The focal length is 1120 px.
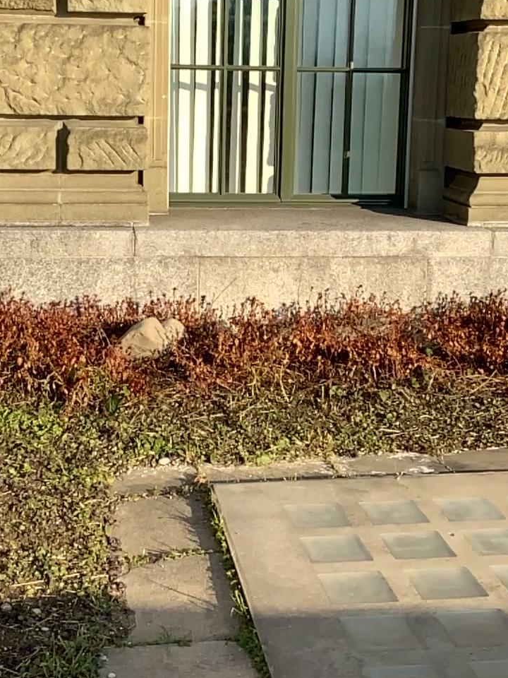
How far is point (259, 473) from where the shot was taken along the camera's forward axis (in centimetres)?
408

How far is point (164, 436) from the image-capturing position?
173 inches

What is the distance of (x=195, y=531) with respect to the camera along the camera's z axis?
3569 mm

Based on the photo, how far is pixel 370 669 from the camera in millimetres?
2738

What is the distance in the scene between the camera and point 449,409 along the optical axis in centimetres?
467

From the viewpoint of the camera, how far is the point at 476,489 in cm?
392

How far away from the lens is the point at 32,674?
2683 millimetres

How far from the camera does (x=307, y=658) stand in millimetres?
2784

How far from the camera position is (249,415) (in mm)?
4585
